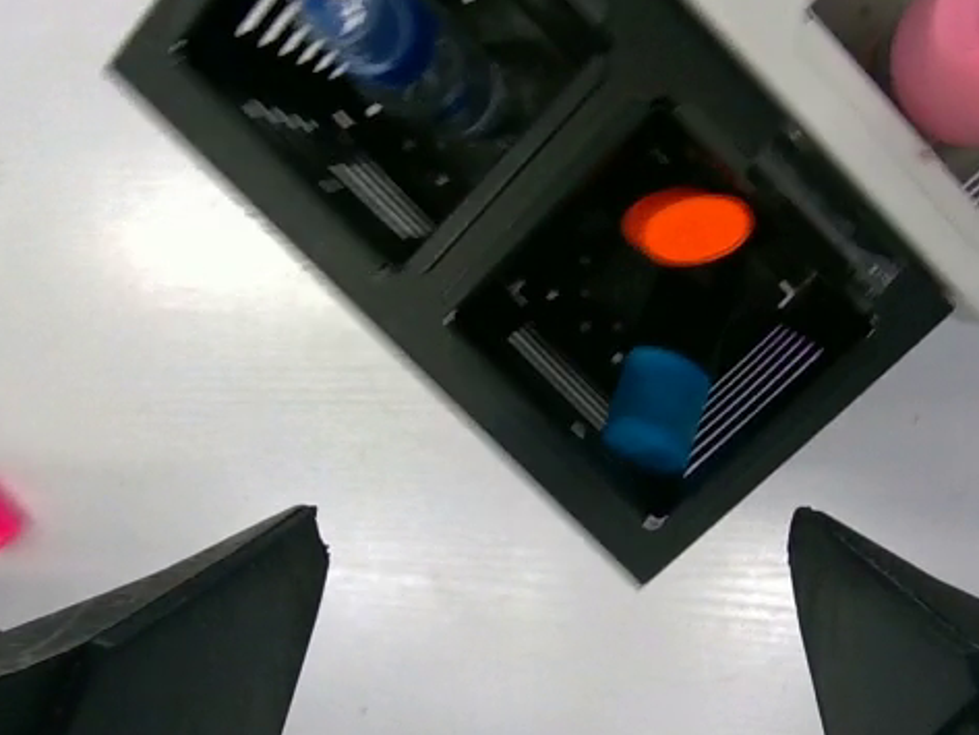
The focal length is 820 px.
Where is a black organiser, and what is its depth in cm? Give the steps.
Location: (487, 257)
Edge pixels: (379, 328), (690, 10)
Span in pixels = sqrt((690 - 379)^2 + (328 - 10)^2) = 445 px
True span: about 10.5 cm
Distance = focal length * true span / span in pixels = 820 * 10.5 / 445 = 19.3 cm
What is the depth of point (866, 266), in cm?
19.3
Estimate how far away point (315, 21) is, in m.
0.17
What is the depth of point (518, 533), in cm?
35.4
